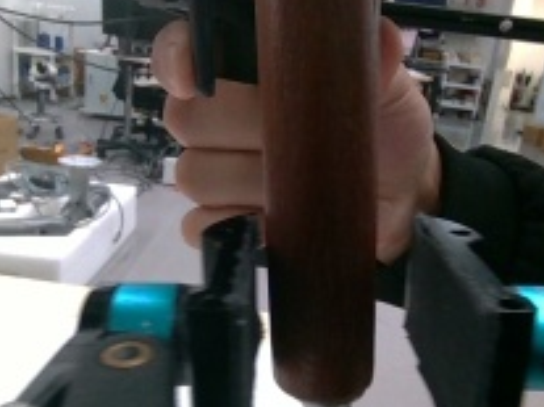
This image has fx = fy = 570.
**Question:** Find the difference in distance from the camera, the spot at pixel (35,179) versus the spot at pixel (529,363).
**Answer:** 2.26 meters

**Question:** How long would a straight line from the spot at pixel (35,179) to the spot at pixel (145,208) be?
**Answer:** 0.64 meters

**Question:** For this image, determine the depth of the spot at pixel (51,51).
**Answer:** 4.65 meters

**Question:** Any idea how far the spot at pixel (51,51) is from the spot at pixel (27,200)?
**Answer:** 2.97 meters

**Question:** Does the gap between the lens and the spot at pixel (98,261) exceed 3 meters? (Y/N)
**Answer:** N

